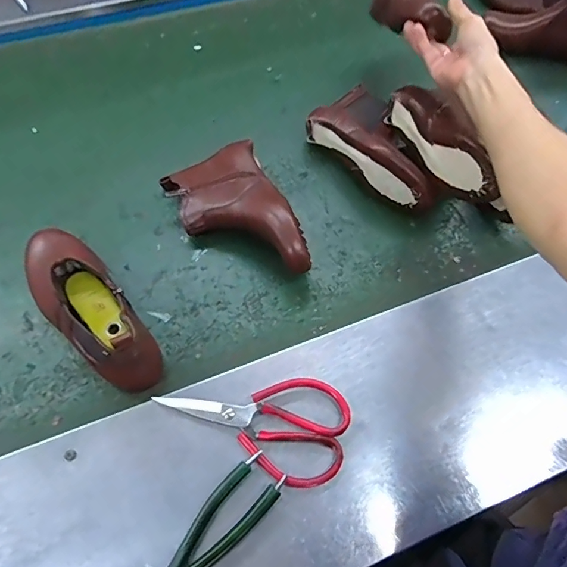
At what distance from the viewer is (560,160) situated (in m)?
0.380

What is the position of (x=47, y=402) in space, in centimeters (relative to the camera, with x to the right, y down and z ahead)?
(-26.7, 13.7, 49.4)

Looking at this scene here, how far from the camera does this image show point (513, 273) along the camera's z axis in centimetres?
53.5

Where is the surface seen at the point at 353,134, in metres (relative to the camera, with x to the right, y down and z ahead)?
(0.099, -0.207, 0.611)

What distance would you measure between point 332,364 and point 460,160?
0.296 m

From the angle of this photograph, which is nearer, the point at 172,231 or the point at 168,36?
the point at 172,231

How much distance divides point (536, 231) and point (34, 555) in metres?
0.543

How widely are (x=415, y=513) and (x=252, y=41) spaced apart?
80.8 cm

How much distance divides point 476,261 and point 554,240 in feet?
0.753

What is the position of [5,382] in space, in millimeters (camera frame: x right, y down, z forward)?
(-325, 117, 512)

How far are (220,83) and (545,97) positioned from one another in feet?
1.857

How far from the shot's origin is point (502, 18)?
2.597ft

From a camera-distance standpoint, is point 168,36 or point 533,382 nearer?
point 533,382

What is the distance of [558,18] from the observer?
0.733m

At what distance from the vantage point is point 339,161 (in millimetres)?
673

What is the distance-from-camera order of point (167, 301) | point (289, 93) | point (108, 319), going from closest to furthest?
point (108, 319)
point (167, 301)
point (289, 93)

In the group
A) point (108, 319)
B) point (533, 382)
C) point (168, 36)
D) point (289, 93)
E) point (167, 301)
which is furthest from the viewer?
point (168, 36)

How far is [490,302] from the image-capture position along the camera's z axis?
1.723ft

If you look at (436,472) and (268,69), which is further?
(268,69)

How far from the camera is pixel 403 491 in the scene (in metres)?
0.425

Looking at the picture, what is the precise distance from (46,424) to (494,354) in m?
0.512

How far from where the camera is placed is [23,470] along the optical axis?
0.432 meters

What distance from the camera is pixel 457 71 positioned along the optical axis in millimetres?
479
